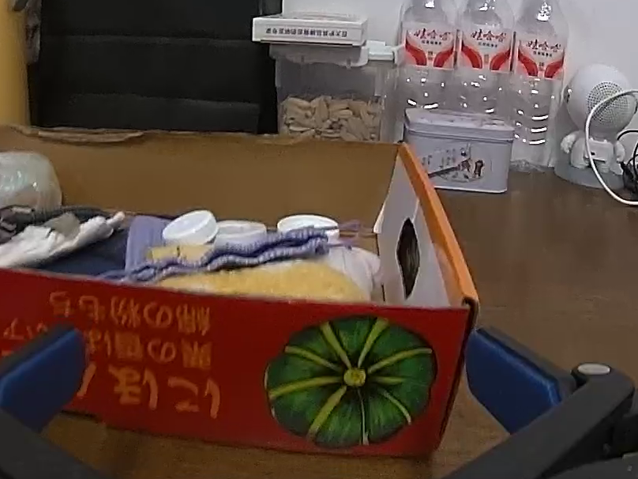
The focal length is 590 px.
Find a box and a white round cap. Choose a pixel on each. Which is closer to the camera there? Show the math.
Box: at (178, 362), depth ≈ 19.6 cm
White round cap: at (195, 227), depth ≈ 29.5 cm
Depths: 19.6 < 29.5
Closer: box
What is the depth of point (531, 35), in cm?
56.6
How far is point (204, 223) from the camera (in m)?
0.298
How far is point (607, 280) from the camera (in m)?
0.357
